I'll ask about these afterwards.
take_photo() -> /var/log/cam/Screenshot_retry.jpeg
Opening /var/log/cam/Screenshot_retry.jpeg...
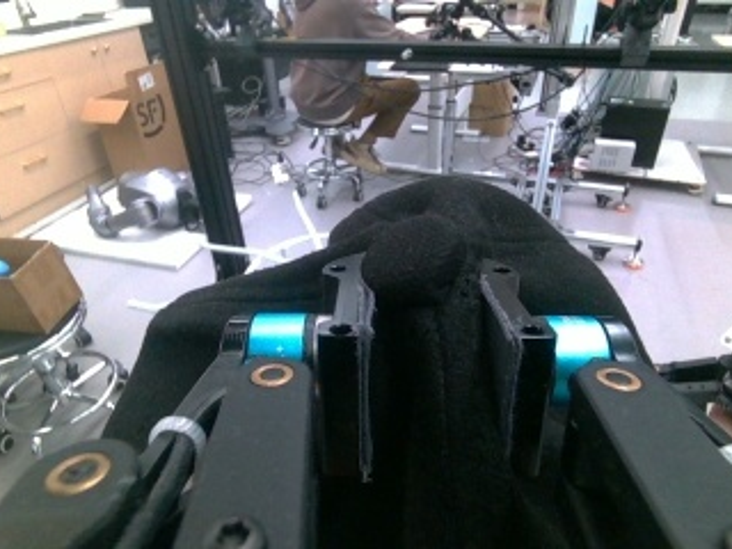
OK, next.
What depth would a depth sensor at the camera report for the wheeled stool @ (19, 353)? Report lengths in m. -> 1.17 metres
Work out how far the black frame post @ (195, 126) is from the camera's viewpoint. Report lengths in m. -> 1.32 metres
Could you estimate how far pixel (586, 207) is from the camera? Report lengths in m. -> 2.52 metres
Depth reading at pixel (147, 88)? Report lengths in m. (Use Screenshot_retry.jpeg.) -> 2.67 metres
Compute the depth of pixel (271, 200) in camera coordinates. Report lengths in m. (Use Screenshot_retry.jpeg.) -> 2.71 metres
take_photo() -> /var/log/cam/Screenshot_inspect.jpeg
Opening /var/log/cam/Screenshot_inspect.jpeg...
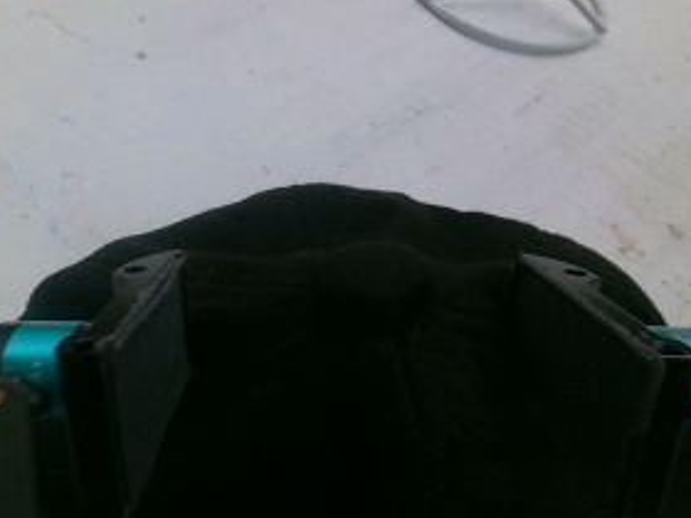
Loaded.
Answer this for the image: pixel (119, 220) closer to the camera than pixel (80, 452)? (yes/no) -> no
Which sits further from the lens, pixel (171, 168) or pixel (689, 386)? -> pixel (171, 168)
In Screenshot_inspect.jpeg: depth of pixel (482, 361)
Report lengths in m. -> 0.11 metres
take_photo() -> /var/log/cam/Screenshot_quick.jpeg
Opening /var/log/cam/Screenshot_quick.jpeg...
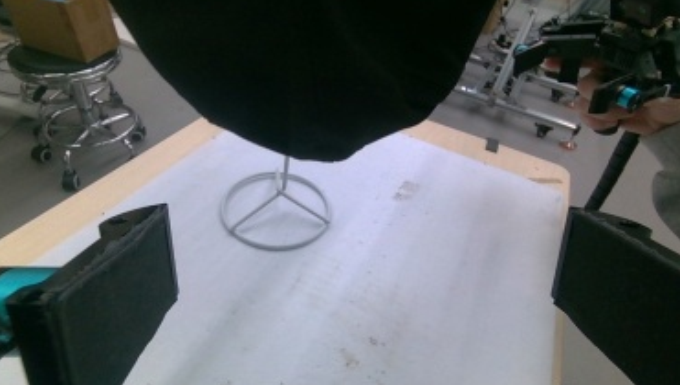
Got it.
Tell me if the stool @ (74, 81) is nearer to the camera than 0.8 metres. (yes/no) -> no
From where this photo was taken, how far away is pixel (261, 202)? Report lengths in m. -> 0.51 metres
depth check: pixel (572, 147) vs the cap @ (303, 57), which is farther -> pixel (572, 147)
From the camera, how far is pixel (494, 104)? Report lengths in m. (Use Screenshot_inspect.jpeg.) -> 0.31 metres
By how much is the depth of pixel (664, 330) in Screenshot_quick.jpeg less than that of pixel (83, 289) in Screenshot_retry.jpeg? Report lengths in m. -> 2.01 metres
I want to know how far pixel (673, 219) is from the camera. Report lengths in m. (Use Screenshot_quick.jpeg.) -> 0.45 metres
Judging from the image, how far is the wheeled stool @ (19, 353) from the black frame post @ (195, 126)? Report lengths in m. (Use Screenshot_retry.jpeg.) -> 0.70 metres
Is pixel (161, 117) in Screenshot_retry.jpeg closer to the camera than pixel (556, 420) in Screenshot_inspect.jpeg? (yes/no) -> no
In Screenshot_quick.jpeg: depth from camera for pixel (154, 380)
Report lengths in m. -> 0.32 metres
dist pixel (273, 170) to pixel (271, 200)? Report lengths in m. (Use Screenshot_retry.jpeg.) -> 0.37 metres
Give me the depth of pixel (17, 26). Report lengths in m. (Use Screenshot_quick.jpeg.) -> 1.15 metres
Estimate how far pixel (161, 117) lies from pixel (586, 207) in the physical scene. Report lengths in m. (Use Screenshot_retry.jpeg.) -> 2.35 metres
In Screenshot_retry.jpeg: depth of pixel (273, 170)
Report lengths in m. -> 3.01 metres
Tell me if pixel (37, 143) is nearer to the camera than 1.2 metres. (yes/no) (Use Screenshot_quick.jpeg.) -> no
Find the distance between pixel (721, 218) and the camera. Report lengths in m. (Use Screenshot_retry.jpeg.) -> 2.37 metres
